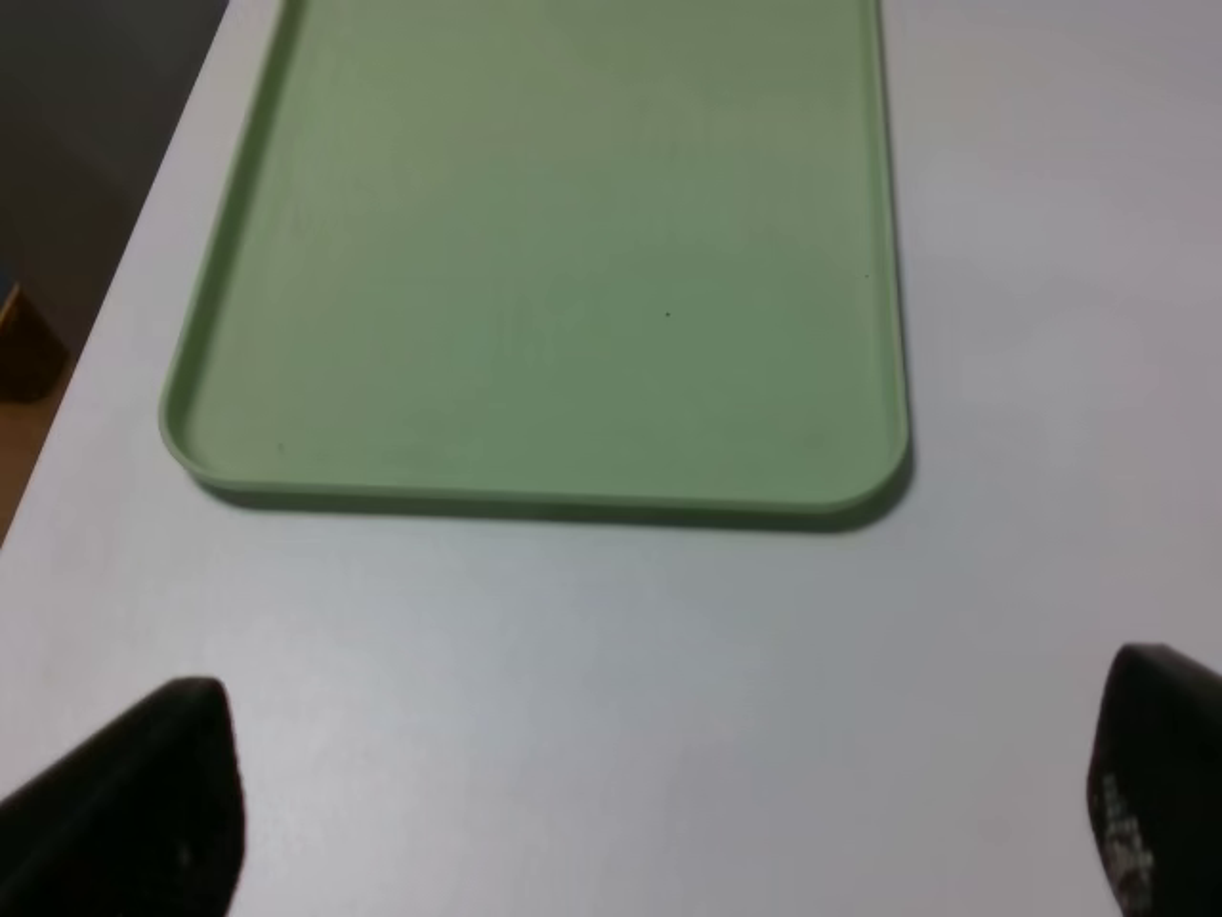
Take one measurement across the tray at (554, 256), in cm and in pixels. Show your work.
Physical size ≈ 26.0 cm
Edges: (205, 260), (894, 260)
Apparent size = 894 - 205 = 689 px
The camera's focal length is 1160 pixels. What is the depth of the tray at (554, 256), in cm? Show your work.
Distance from the camera = focal length * physical size / apparent size = 1160 * 26.0 / 689 = 43.8 cm
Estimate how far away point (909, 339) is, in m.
0.427
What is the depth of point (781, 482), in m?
0.393
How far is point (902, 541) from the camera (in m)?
0.384
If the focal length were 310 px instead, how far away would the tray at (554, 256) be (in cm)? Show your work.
Distance from the camera = focal length * physical size / apparent size = 310 * 26.0 / 689 = 11.7 cm
